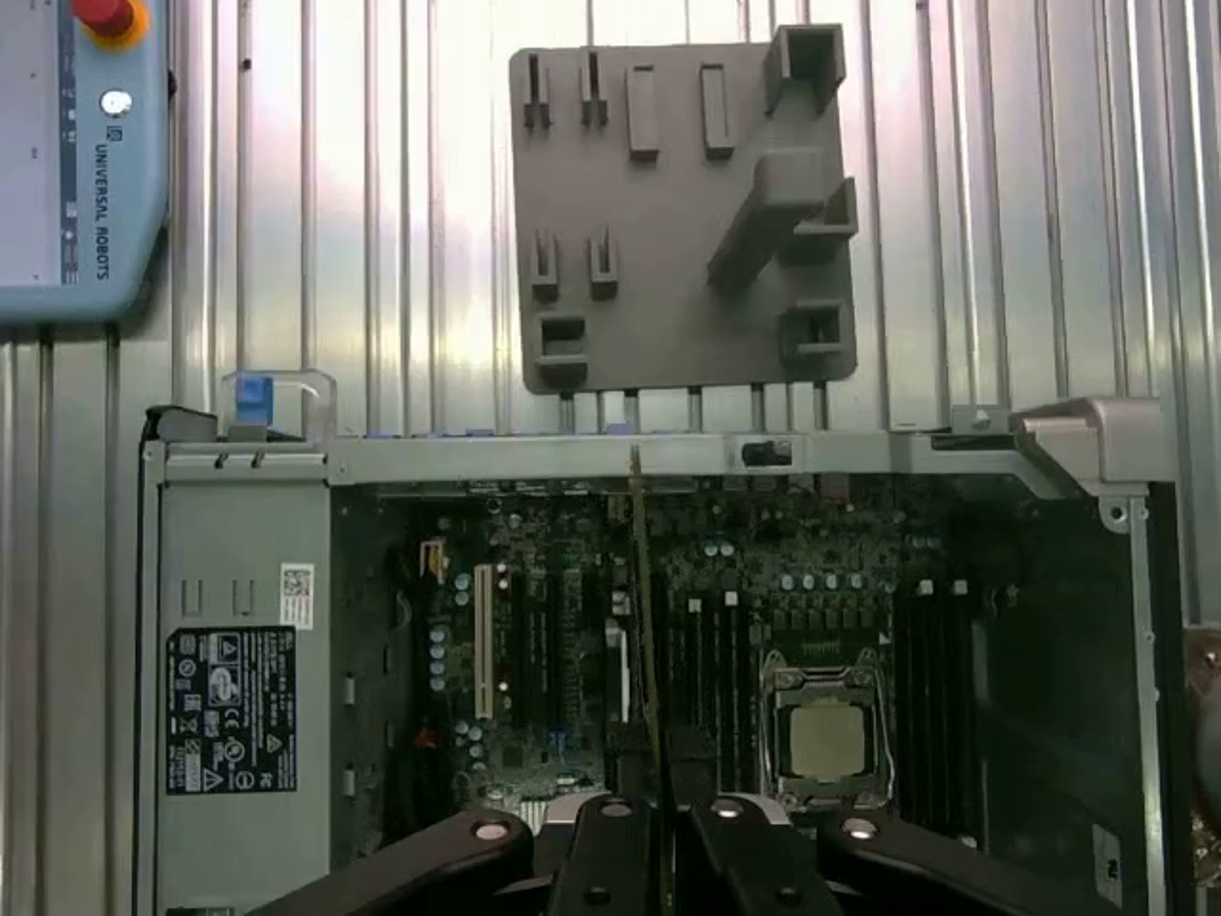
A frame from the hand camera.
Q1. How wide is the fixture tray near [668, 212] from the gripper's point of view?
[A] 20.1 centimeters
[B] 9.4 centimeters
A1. A

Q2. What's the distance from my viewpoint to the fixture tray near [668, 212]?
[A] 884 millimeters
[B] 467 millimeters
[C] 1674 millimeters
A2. B

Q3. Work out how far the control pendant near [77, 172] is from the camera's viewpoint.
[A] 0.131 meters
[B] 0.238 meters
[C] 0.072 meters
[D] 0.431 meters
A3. D

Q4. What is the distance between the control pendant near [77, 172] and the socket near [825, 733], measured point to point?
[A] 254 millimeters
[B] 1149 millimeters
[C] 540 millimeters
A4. C

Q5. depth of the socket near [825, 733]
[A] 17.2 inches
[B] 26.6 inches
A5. A

